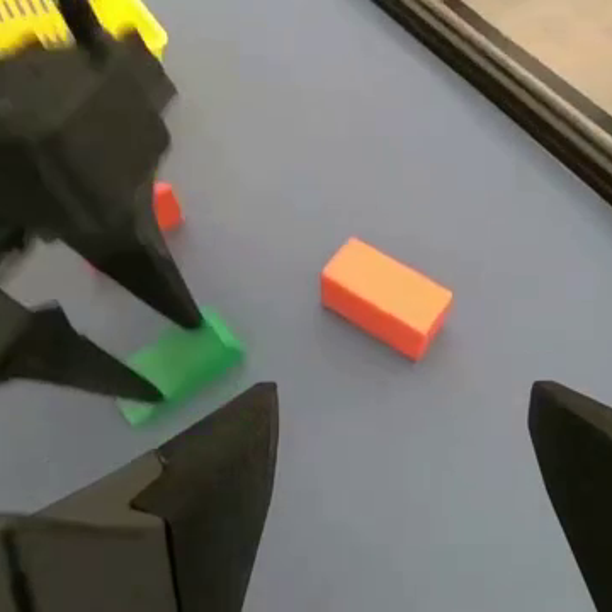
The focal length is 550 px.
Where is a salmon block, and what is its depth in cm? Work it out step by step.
Position in the image: (379, 294)
Edges: (326, 263), (438, 329)
Apparent span = √((438 − 326)² + (329 − 263)²) = 130 px
Real span ≈ 6.3 cm
Depth = focal length × real span ÷ apparent span = 550 × 6.3 ÷ 130 = 26.7 cm
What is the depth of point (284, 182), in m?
0.337
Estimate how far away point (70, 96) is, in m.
0.149
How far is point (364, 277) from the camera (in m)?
0.269
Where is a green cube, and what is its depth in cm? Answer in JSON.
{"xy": [191, 356], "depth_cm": 26.3}
